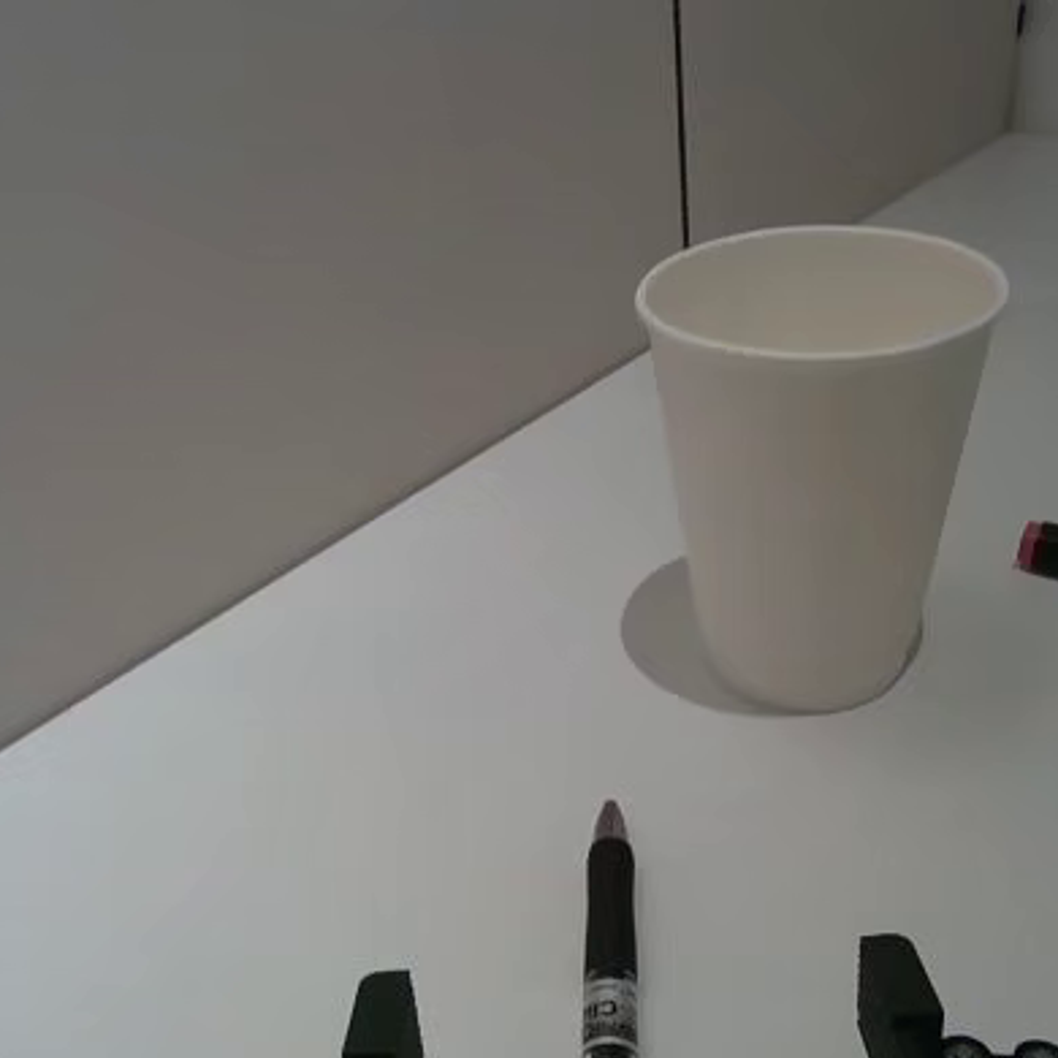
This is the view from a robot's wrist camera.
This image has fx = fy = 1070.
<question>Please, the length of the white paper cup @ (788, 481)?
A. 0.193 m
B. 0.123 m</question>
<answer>B</answer>
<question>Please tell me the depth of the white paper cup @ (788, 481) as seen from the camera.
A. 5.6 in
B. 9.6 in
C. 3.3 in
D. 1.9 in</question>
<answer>B</answer>
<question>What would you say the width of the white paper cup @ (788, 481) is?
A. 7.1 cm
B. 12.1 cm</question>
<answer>A</answer>
